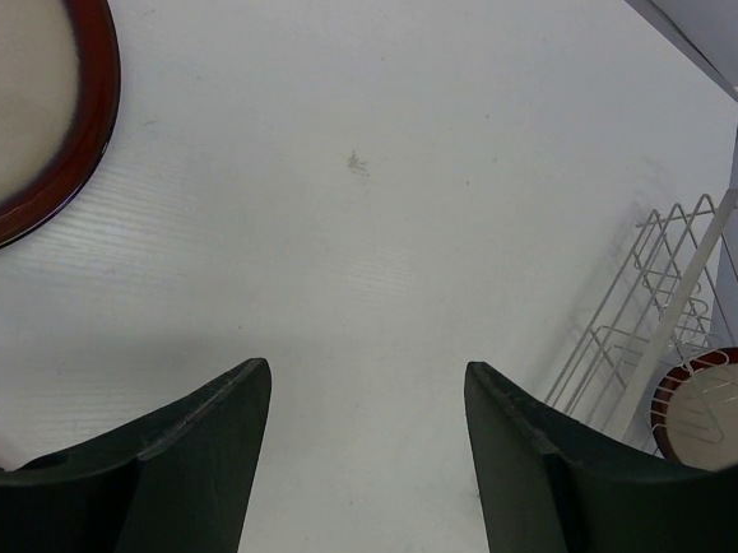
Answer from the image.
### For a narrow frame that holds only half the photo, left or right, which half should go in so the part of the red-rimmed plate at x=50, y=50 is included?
left

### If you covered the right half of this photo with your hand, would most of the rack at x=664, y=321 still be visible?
no

